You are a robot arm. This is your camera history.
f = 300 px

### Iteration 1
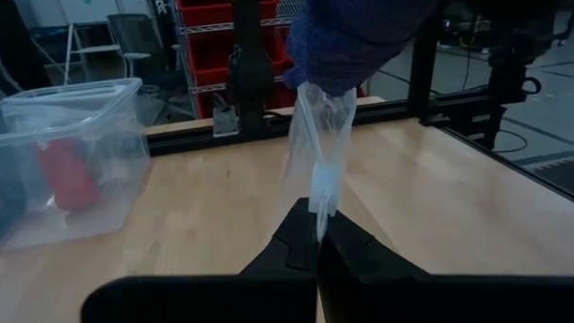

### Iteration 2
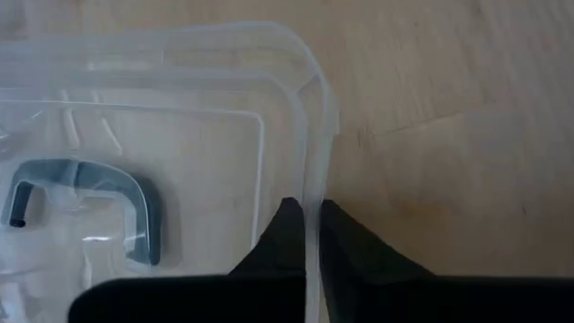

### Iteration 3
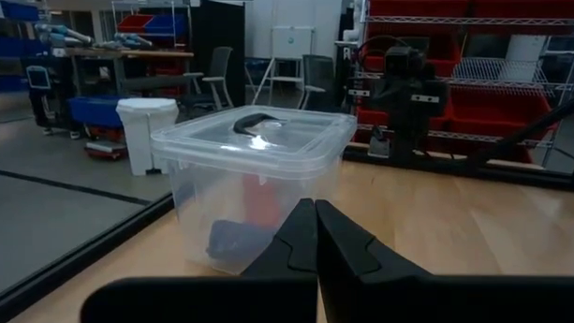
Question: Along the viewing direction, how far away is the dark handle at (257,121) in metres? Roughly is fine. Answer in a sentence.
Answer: From where the picture was taken, the dark handle at (257,121) is about 0.38 m away.

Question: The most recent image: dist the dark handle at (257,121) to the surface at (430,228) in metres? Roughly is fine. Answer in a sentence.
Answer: From the dark handle at (257,121) to the surface at (430,228) it is 0.31 m.

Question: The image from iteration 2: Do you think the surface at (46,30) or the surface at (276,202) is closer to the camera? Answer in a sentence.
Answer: Weighing the surface at (46,30) against the surface at (276,202) for camera distance, the nearer is the surface at (276,202).

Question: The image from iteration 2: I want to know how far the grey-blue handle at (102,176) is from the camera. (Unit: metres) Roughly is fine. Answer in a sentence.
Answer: In camera coordinates, the grey-blue handle at (102,176) has a depth of 0.13 m.

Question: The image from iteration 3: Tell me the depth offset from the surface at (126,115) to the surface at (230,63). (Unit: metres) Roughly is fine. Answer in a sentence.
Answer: The additional distance from the camera to the surface at (230,63), beyond the surface at (126,115), is 1.41 m.

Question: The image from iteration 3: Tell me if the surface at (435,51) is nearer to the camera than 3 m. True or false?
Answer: true

